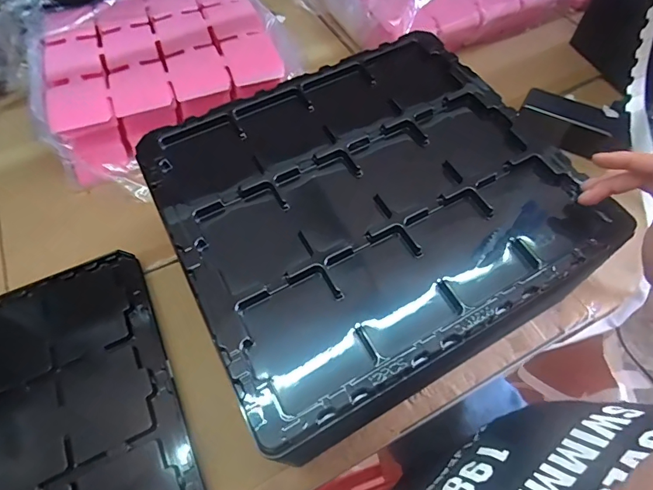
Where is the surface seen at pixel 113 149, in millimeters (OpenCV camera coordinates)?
(-296, -133, 609)

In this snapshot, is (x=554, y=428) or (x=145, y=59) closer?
(x=554, y=428)

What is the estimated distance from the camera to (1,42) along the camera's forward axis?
66.9cm

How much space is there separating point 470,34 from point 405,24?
138 mm

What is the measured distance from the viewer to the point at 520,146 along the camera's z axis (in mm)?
444

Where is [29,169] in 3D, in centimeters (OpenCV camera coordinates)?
(-43.2, -11.1, 64.4)

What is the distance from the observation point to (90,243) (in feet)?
1.903

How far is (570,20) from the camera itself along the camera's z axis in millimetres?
758

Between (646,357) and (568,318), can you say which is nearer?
(568,318)

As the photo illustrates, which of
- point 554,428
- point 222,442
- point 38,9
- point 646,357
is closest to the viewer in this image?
point 554,428

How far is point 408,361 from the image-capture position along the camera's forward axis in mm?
332

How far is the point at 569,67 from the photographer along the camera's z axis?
2.279 feet

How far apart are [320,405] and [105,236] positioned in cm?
41.0

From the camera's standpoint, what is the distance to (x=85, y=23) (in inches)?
26.31

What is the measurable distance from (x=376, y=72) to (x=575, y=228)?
0.893 ft

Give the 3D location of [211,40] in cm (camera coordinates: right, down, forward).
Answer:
(-17.0, -30.5, 63.8)

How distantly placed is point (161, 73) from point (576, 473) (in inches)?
25.41

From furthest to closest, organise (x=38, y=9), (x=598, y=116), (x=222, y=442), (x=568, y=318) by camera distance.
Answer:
(x=38, y=9)
(x=598, y=116)
(x=568, y=318)
(x=222, y=442)

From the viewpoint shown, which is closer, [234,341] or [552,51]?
[234,341]

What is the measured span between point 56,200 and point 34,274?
0.115 metres

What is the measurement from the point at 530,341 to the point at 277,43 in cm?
54.7

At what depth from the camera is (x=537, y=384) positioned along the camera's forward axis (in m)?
0.771

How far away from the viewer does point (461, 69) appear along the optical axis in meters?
0.485
